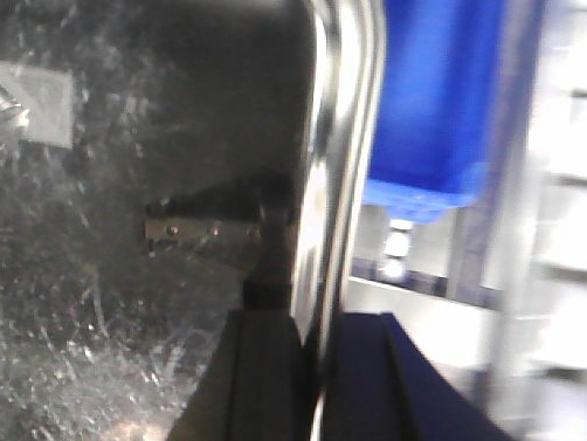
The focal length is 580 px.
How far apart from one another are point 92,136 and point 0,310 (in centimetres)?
5.8

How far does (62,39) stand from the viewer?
6.20 inches

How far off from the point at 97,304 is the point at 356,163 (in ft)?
0.275

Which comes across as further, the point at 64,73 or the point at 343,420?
the point at 64,73

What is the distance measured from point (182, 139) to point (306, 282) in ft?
0.179

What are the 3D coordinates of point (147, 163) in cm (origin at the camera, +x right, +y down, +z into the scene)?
(-4.0, -1.6, 15.9)

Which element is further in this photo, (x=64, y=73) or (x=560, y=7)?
(x=560, y=7)

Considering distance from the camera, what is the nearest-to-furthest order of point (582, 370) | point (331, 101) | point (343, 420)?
point (343, 420) → point (331, 101) → point (582, 370)

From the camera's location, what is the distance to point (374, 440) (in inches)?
3.10

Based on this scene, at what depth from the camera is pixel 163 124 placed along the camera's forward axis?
157 mm

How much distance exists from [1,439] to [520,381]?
6.85 inches

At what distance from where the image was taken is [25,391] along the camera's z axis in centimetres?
17.3

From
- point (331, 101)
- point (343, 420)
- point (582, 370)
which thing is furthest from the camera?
point (582, 370)

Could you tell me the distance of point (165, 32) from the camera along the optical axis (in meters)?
0.152

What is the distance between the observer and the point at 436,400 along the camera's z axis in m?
0.084

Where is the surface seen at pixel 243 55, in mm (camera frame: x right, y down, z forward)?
(-13, -43, 148)

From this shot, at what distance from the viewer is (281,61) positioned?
146 mm

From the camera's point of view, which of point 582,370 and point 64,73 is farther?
point 582,370

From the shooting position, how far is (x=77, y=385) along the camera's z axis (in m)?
0.171

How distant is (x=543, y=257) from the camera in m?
0.221

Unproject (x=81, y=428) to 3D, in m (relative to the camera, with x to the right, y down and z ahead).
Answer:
(-0.061, 0.060, 0.173)

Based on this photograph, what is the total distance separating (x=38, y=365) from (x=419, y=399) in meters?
0.127
